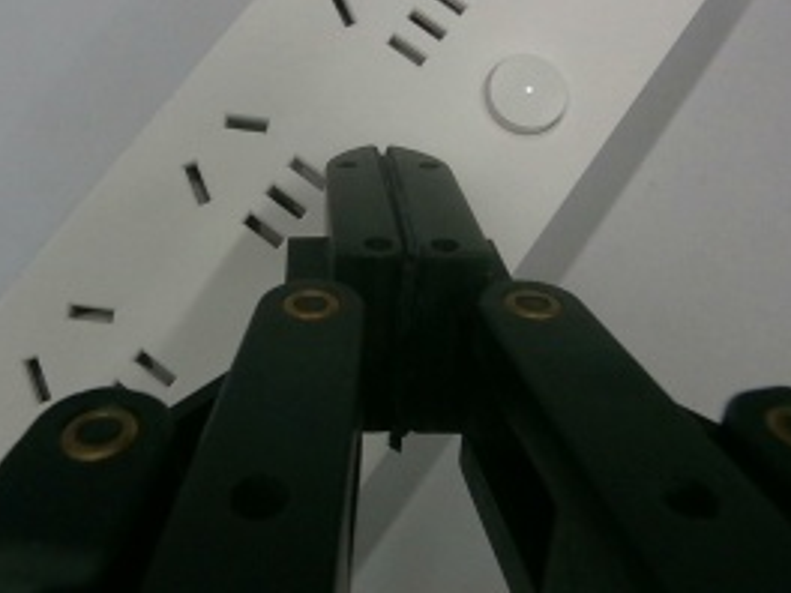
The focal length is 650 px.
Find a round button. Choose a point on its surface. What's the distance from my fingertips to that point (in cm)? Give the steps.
Where the fingertips would meet: pixel (364, 205), depth ~ 10.8 cm
Round button: pixel (525, 94), depth ~ 11.8 cm
Forward = object depth - fingertip depth = 11.8 - 10.8 = 1.0 cm
Right of the fingertips ~ 3.0 cm
Down from the fingertips ~ -2.1 cm
Straight-line distance = sqrt(forward**2 + right**2 + down**2) = sqrt(1.0**2 + 3.0**2 + (-2.1)**2) = 3.8 cm
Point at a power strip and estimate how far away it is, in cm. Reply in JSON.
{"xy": [361, 85], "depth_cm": 11.9}
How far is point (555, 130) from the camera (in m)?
0.12
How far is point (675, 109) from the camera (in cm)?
15.2
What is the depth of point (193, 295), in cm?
11.2
